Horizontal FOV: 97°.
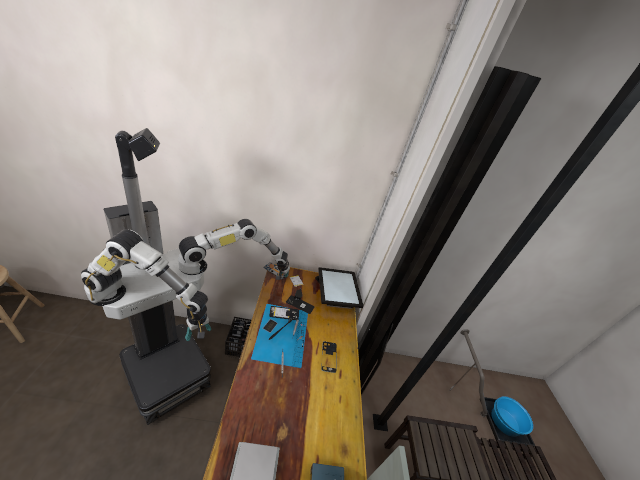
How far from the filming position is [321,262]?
192.5 centimetres

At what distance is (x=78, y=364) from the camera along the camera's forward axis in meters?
1.88

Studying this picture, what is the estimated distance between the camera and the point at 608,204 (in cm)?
158.9

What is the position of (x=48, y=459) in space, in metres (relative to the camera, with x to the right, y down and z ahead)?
(-1.419, 1.148, 1.488)

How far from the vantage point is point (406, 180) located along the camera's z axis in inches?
54.91

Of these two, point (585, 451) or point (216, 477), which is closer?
point (216, 477)

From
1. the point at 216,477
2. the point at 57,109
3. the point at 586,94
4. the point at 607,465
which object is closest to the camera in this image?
the point at 216,477

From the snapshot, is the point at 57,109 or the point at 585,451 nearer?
the point at 57,109

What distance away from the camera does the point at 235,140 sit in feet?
4.87

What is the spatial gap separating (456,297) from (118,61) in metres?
2.39

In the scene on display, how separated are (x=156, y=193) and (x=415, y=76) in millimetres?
1527

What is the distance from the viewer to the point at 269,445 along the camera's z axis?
1.10m

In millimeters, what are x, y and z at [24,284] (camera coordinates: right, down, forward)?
(-2281, 344, 2197)

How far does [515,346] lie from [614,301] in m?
0.72

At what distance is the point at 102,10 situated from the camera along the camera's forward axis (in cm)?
120.0

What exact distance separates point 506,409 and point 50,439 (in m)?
3.03

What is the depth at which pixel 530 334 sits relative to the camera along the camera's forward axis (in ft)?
7.37

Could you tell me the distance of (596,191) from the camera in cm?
154.9

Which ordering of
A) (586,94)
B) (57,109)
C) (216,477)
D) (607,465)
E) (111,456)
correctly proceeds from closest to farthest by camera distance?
(216,477) → (586,94) → (57,109) → (111,456) → (607,465)

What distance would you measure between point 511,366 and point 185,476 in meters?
2.60

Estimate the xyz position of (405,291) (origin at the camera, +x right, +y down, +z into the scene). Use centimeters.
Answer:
(43.6, 26.3, 145.3)

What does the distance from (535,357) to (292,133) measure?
8.767ft

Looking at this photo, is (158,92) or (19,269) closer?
(158,92)
